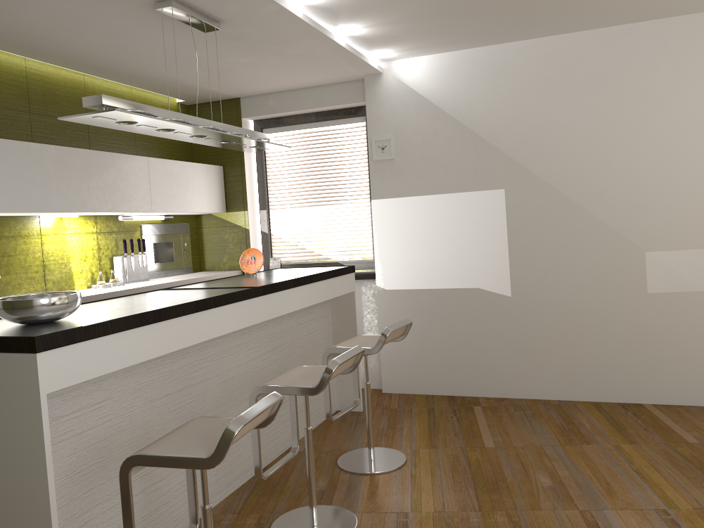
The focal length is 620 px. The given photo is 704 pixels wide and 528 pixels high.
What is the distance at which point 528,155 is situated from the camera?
474 centimetres

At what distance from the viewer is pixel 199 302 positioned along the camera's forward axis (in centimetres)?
288

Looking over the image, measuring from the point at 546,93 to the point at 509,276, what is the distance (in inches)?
55.4

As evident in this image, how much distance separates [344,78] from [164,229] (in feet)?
6.69

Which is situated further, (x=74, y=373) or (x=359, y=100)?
(x=359, y=100)

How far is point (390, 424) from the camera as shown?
448 cm

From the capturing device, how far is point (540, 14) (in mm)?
4113

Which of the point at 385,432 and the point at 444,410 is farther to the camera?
the point at 444,410

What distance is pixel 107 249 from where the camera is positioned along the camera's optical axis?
486cm

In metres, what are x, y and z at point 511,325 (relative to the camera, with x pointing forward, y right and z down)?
(4.89, 1.25, 0.49)

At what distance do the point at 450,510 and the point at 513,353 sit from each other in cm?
204

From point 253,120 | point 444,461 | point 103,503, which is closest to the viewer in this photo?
point 103,503

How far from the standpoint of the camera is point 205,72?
474cm

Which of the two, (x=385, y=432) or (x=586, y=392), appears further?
(x=586, y=392)

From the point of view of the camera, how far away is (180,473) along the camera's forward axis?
9.97ft

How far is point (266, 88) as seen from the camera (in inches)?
213

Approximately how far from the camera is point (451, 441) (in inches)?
159

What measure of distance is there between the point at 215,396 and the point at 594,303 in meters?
2.90

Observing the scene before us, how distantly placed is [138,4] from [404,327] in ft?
7.65

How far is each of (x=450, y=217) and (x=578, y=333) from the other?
132cm

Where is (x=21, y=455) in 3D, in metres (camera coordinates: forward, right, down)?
(2.10, -1.11, 0.64)

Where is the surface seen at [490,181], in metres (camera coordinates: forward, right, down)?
(4.86, 1.08, -0.65)

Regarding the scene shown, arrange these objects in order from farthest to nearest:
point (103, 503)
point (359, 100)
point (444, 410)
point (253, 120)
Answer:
point (253, 120), point (359, 100), point (444, 410), point (103, 503)
